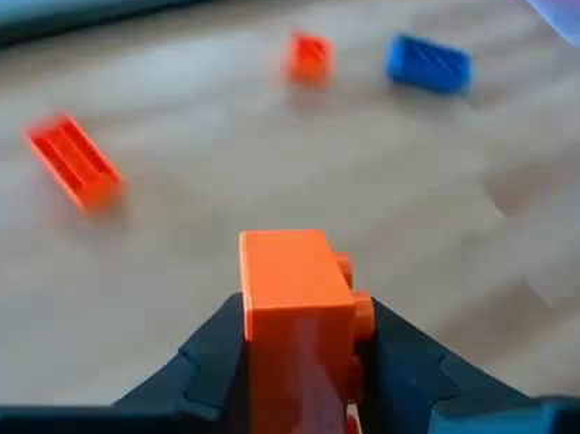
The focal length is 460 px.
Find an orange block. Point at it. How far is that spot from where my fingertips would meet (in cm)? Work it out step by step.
Where the fingertips would meet: at (303, 319), depth ≈ 11.0 cm
Orange block: at (85, 173), depth ≈ 29.4 cm
Ahead = object depth - fingertip depth = 29.4 - 11.0 = 18.4 cm
Right of the fingertips ≈ -12.3 cm
Down from the fingertips ≈ -6.1 cm
Straight-line distance = √(ahead² + right² + down²) = √(18.4² + (-12.3)² + (-6.1)²) = 23.0 cm
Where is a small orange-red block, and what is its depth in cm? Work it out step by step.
Location: (309, 65)
Edge pixels: (306, 82), (316, 35)
Apparent span = √((316 - 306)² + (82 - 35)²) = 48 px
True span ≈ 3.8 cm
Distance = focal length × true span / apparent span = 460 × 3.8 / 48 = 36.4 cm
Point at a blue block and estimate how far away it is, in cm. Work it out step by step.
Location: (429, 65)
Edge pixels: (389, 56), (471, 75)
Apparent span = √((471 - 389)² + (75 - 56)²) = 84 px
True span ≈ 6.9 cm
Distance = focal length × true span / apparent span = 460 × 6.9 / 84 = 37.8 cm
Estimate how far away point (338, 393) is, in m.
0.090
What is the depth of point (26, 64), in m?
0.347
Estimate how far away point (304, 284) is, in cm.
9.3
